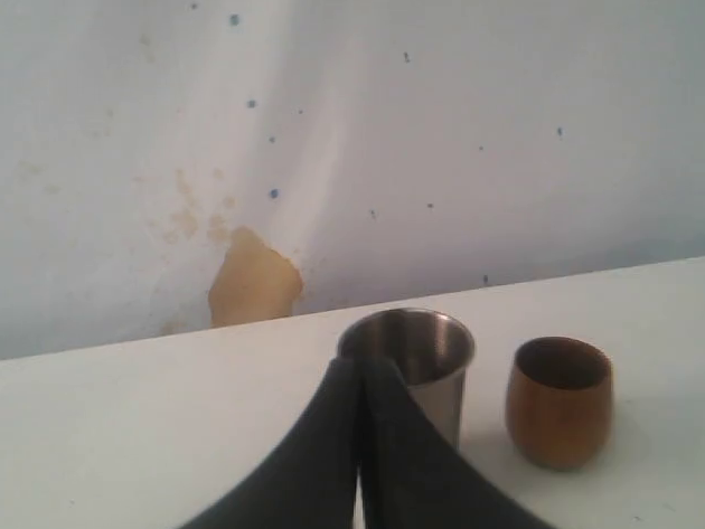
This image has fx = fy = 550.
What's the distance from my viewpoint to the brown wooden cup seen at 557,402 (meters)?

0.389

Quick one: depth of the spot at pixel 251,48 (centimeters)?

58.2

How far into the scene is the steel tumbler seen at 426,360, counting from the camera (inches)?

16.5

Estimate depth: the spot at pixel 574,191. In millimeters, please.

701

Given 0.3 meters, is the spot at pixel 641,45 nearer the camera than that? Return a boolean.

false

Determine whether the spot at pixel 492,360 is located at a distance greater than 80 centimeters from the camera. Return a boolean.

false

